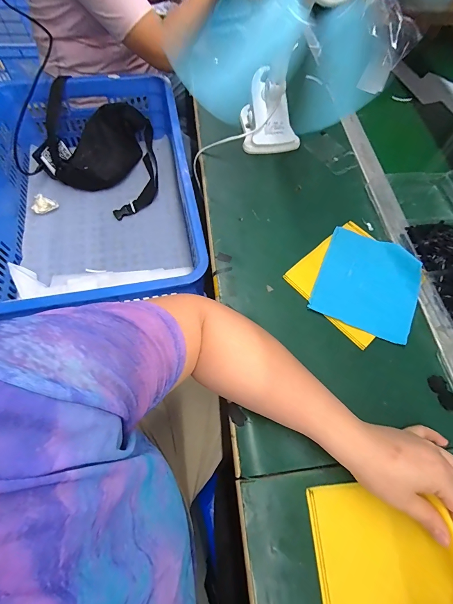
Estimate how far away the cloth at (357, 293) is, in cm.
45.4
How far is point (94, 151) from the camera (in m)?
0.680
